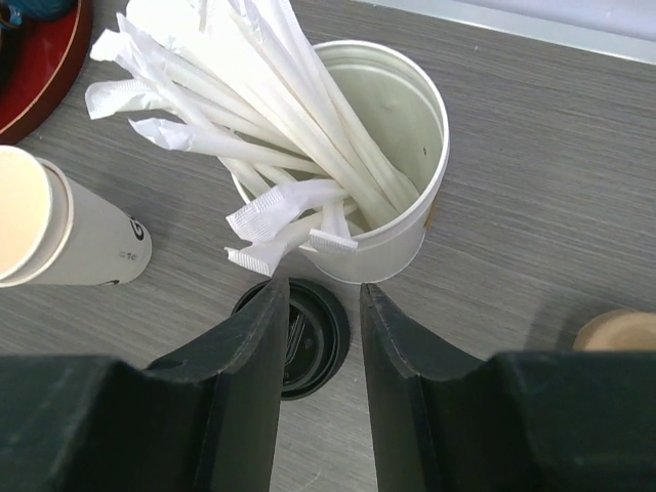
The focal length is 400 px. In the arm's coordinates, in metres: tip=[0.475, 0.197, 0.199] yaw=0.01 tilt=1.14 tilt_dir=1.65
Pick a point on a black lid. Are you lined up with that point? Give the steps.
Black lid: at (320, 330)
Where the gripper would land if lowered straight down: (359, 326)
Offset right in the image: about -0.023 m
Offset up in the image: about -0.006 m
Image right, in the arm's axes = (cos(yaw), sin(yaw)) = (cos(0.01), sin(0.01)) = (1.000, 0.010)
Image up, in the arm's axes = (-sin(yaw), cos(yaw)) = (-0.010, 1.000)
Move = offset right * image right + offset up * image up = -0.023 * (1.000, 0.010) + (-0.006) * (-0.010, 1.000) = (-0.023, -0.006) m
Goal = tip + move = (0.475, 0.197) + (-0.023, -0.006) = (0.452, 0.191) m
Length of the move = sqrt((-0.023)^2 + (-0.006)^2) = 0.024 m
Lined up (within 0.02 m)? 0.024 >= 0.02, so no
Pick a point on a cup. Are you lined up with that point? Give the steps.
Cup: at (65, 236)
Where the gripper would land if lowered straight down: (359, 326)
Offset right in the image: about -0.175 m
Offset up in the image: about 0.048 m
Image right, in the arm's axes = (cos(yaw), sin(yaw)) = (cos(0.01), sin(0.01)) = (1.000, 0.010)
Image up, in the arm's axes = (-sin(yaw), cos(yaw)) = (-0.010, 1.000)
Move = offset right * image right + offset up * image up = -0.175 * (1.000, 0.010) + 0.048 * (-0.010, 1.000) = (-0.175, 0.046) m
Goal = tip + move = (0.475, 0.197) + (-0.175, 0.046) = (0.300, 0.243) m
Length of the move = sqrt((-0.175)^2 + 0.046^2) = 0.181 m
Lined up (within 0.02 m)? 0.181 >= 0.02, so no
